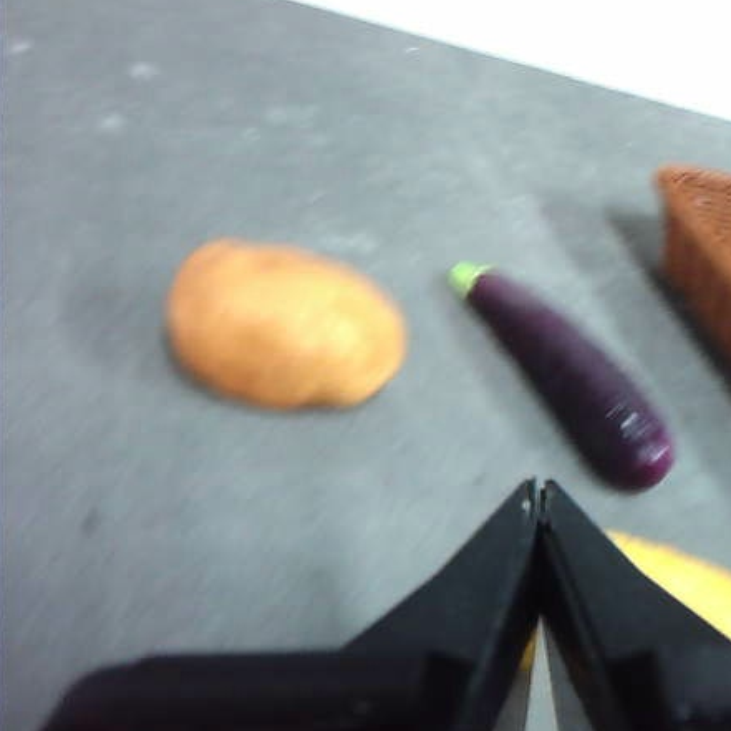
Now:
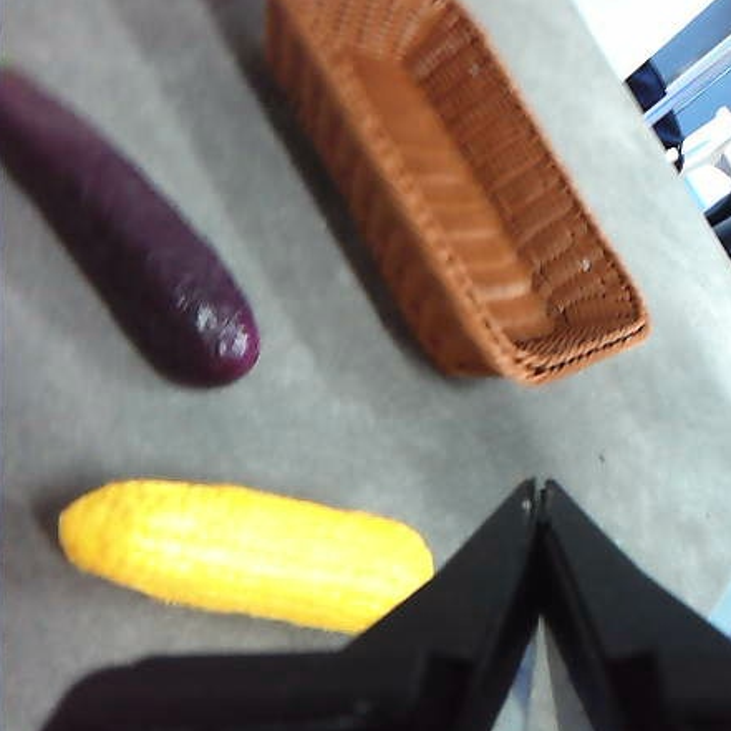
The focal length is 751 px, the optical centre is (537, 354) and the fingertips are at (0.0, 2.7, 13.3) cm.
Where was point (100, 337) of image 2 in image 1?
[554, 450]
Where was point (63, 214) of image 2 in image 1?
[531, 360]
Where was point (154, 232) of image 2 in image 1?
[593, 365]
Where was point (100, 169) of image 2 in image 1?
[557, 326]
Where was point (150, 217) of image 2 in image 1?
[589, 356]
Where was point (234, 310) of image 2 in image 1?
[651, 424]
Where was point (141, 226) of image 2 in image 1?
[584, 361]
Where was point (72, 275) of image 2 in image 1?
[536, 408]
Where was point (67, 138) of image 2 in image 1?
[534, 310]
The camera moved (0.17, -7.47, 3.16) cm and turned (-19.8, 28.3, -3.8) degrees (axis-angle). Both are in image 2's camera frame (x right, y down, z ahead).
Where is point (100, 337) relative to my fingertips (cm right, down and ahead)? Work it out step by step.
Same point in image 1: (554, 450)
Lens distortion: small
Without the rotation = (554, 450) rotated by (19.8, -28.3, 3.8) degrees = (149, 164)
Parallax in y = 164 - 337 = -173 px
Pixels from centre = 164 - 354 = -190 px
Depth = (focal length * move down - pixels from centre * move ahead) / parallax = (751 * (-7.47) - (-190) * 3.16) / (-173) = (-5609.97 - (-600.4)) / (-173) = -5009.57 / (-173) = 29.0 cm
Right of the camera = (x - centre x) * depth / focal length = (100 - 537) * 29.0 / 751 = -16.9 cm
Down from the camera = (y - centre y) * depth / focal length = (337 - 354) * 29.0 / 751 = -0.7 cm
From the fingertips = (right, down, depth) - fingertips = (-16.9, -0.7, 29.0) - (0.0, 2.7, 13.3) = (-16.9, -3.4, 15.7) cm
Would the fingertips close on that exact spot? no
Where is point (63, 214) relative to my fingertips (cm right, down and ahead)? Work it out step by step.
Same point in image 1: (531, 360)
Lens distortion: small
Without the rotation = (531, 360) rotated by (19.8, -28.3, 3.8) degrees = (116, 50)
Parallax in y = 50 - 214 = -164 px
Pixels from centre = 50 - 354 = -304 px
Depth = (focal length * move down - pixels from centre * move ahead) / parallax = (751 * (-7.47) - (-304) * 3.16) / (-164) = (-5609.97 - (-960.64)) / (-164) = -4649.33 / (-164) = 28.3 cm
Right of the camera ≈ -17.7 cm
Down from the camera ≈ -5.2 cm
From the fingertips = (right, down, depth) - fingertips = (-17.7, -5.2, 28.3) - (0.0, 2.7, 13.3) = (-17.7, -7.9, 15.0) cm
Would the fingertips close on that exact spot? no
